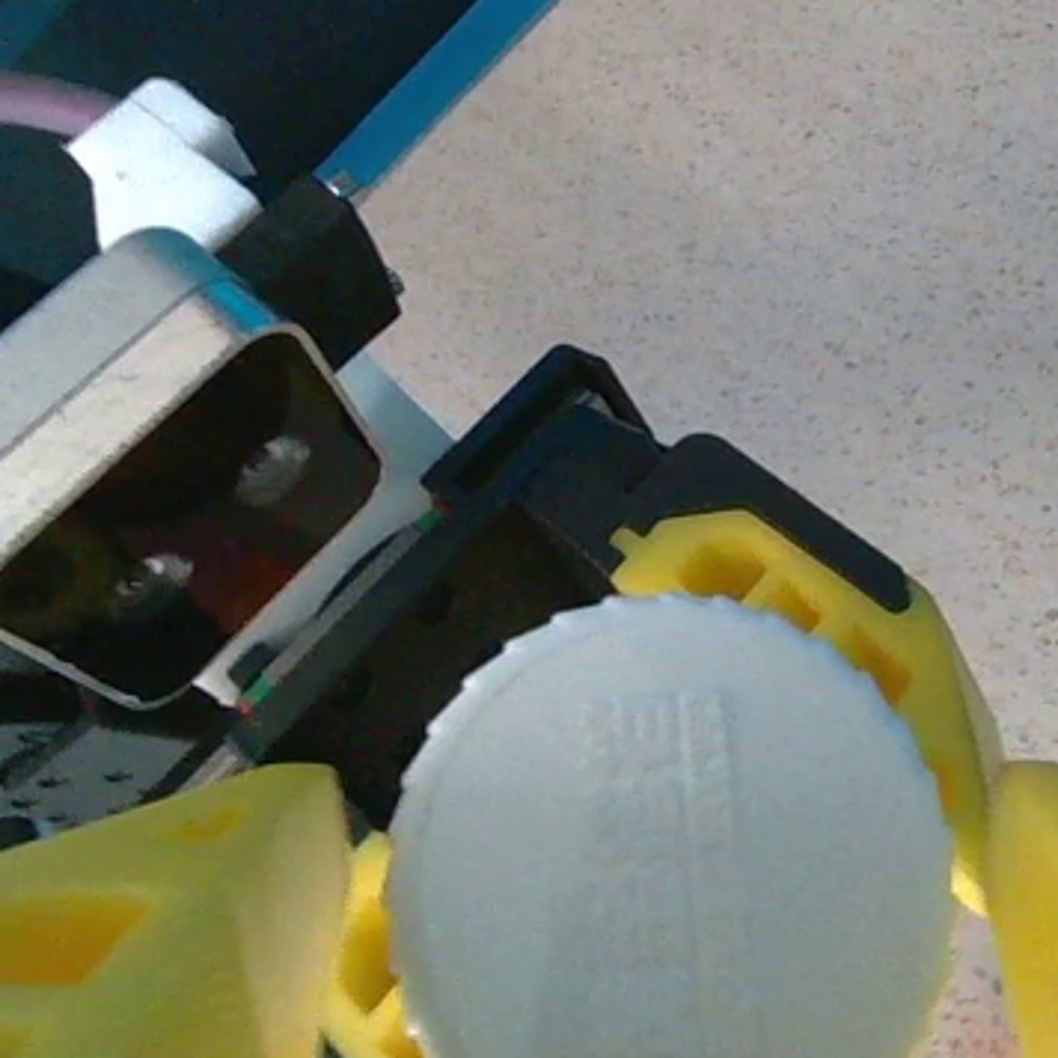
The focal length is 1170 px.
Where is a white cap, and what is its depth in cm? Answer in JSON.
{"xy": [673, 839], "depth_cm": 8.2}
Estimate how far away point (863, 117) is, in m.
0.538
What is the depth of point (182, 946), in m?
0.064
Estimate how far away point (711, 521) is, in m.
0.159
